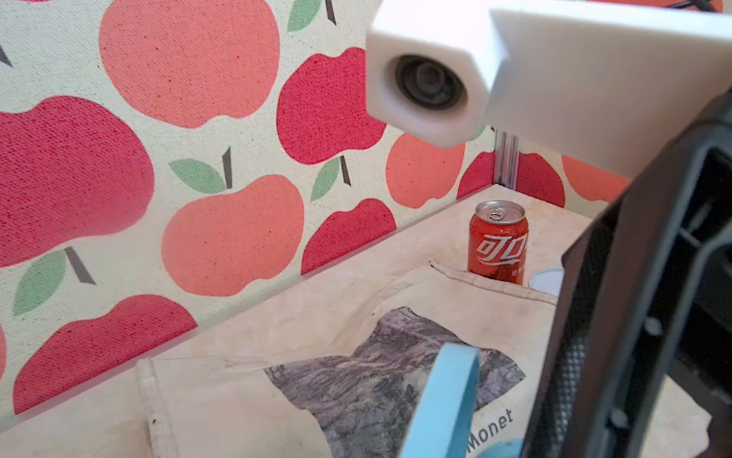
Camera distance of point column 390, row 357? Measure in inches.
About 15.8 inches from the camera.
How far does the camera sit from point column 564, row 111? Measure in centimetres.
Close to 10.7 centimetres.
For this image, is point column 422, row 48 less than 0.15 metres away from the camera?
Yes.
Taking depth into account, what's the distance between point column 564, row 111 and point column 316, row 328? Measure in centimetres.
46.5 centimetres or so.
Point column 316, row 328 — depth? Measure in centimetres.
Looks like 54.0 centimetres.
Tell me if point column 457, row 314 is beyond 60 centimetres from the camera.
No.
